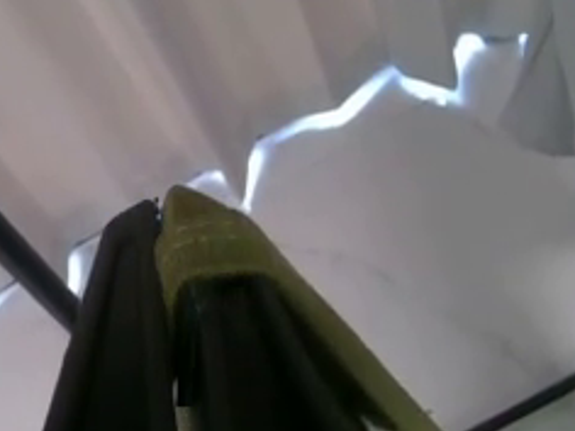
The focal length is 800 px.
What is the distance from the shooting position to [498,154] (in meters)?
1.411

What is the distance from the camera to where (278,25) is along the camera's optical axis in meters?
1.366

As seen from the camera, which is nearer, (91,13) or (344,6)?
(91,13)

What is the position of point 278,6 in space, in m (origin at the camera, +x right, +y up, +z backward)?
(-0.018, 0.342, -1.337)

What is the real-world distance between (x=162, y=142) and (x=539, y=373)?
2.295ft

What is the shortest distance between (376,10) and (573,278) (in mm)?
549

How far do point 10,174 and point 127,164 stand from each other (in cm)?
21.9

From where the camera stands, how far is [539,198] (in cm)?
135.5

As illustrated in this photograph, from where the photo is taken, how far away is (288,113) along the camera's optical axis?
1.523 m

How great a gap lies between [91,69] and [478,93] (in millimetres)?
678

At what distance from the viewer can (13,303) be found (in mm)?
1482

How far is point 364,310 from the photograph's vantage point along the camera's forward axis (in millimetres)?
1317

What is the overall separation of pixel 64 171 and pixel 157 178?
18.6 cm

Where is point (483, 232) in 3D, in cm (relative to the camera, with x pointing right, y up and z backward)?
(29.7, -2.8, -134.8)

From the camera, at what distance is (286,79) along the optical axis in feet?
4.797

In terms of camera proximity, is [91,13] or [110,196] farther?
[110,196]

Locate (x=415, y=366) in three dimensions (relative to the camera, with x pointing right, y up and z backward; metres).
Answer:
(0.183, -0.226, -1.248)

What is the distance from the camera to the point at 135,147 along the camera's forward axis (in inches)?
54.88

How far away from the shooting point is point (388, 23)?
57.92 inches

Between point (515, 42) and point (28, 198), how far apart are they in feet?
2.946

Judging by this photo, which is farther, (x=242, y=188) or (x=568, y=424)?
(x=242, y=188)
